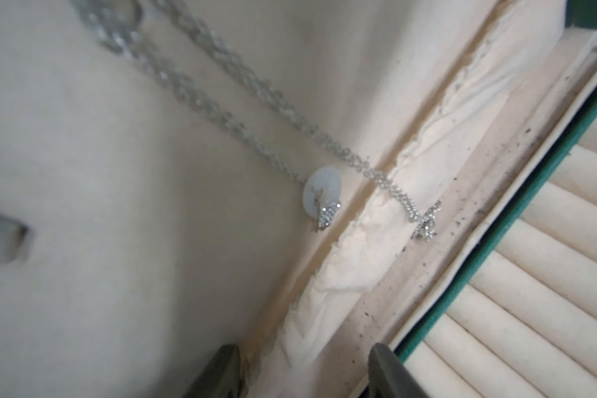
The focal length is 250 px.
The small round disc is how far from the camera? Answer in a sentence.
The small round disc sits 8.3 centimeters from the camera.
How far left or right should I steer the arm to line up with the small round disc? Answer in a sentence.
For the fingers to line up with the small round disc, the hand should shift 0.7 centimeters to the right.
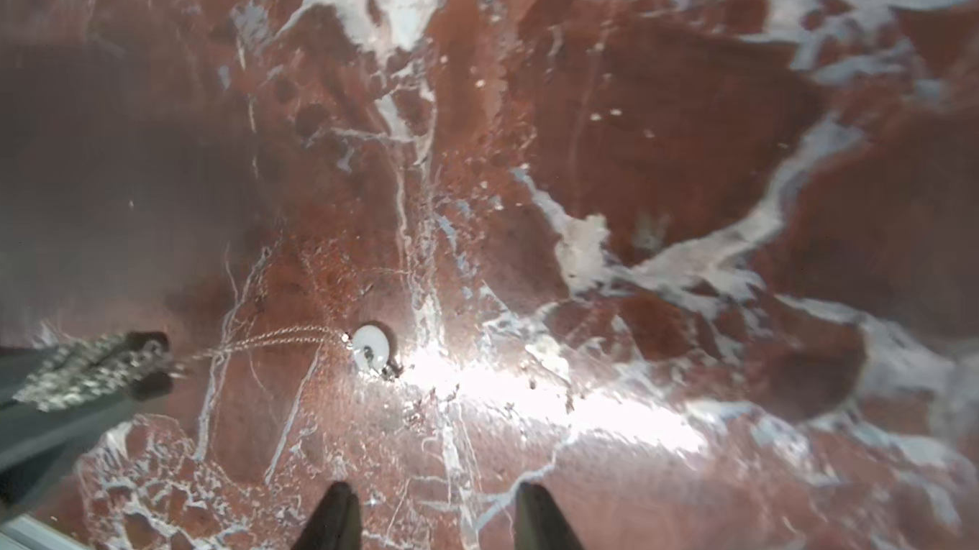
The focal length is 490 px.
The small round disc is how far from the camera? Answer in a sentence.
The small round disc sits 18.2 centimeters from the camera.
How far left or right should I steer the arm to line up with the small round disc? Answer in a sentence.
For the fingers to line up with the small round disc, the hand should shift 2.5 centimeters to the left.
